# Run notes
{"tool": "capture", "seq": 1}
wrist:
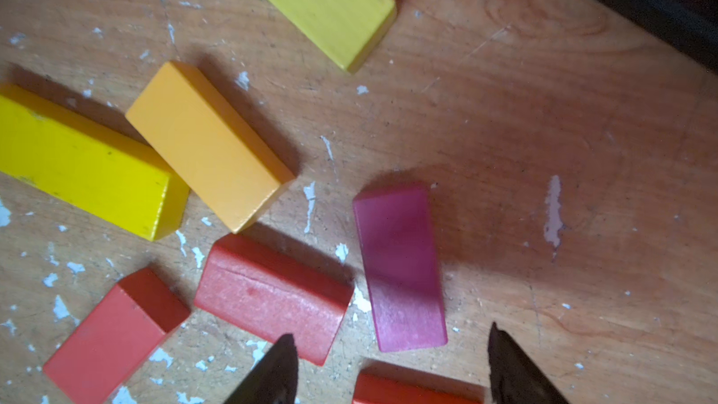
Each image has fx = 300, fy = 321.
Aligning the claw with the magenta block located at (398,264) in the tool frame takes 0.001m right and 0.009m up.
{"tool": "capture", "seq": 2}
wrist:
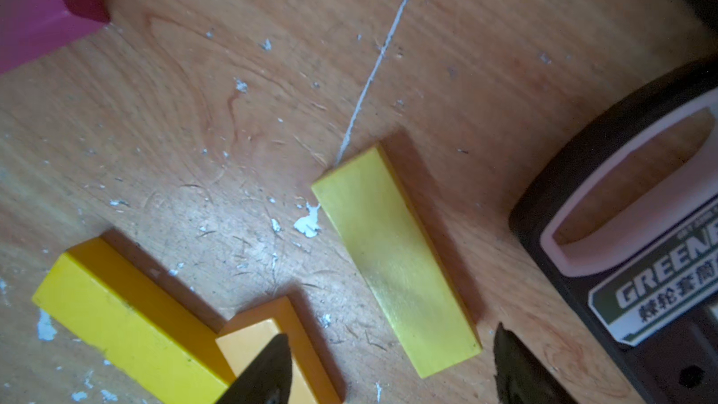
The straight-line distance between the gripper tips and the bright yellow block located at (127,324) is 0.118m.
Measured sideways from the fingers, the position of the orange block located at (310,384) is 0.036m left.
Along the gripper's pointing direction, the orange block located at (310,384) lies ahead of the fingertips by 0.015m.
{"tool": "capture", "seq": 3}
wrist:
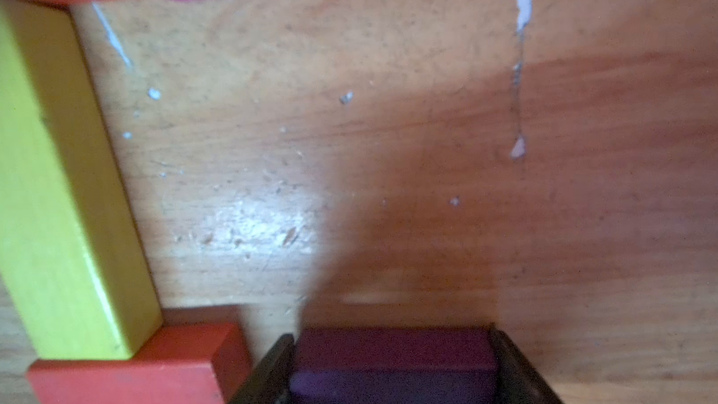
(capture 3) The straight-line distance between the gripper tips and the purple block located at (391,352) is 0.009m.
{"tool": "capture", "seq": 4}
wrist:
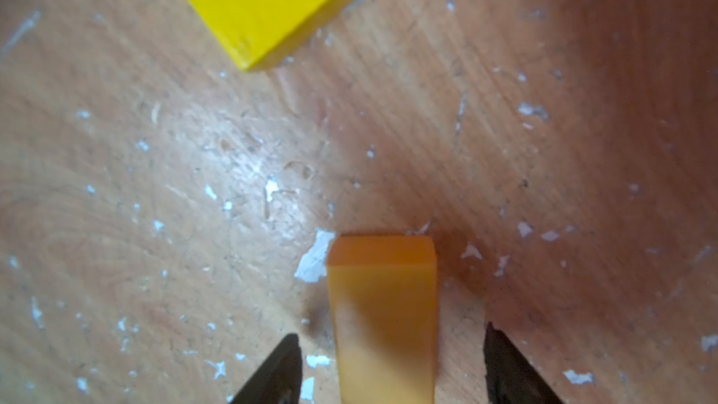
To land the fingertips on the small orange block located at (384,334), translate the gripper 0.003m left, 0.016m up and 0.007m back.
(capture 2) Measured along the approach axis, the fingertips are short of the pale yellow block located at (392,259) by 0.027m.
